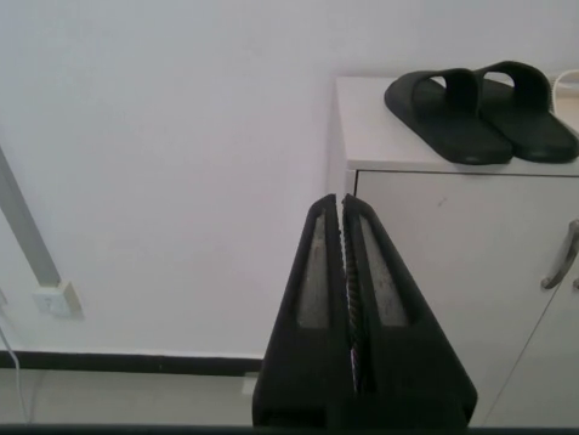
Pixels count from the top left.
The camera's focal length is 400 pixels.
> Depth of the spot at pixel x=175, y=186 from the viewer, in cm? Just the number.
77.4
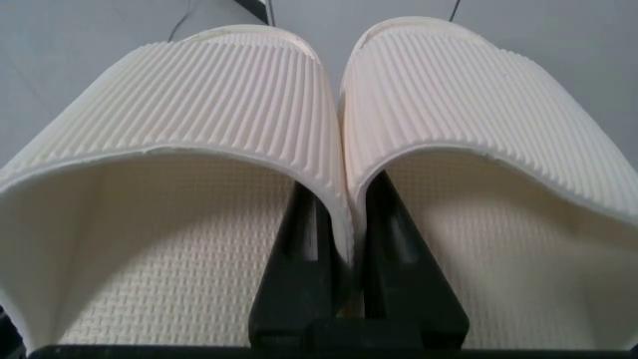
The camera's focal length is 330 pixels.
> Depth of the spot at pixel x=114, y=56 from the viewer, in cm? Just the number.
115.0
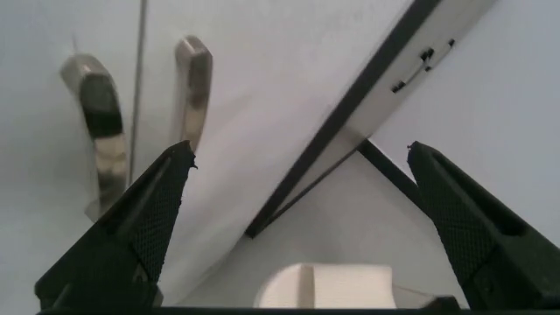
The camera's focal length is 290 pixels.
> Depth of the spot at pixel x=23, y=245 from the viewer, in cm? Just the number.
15.6
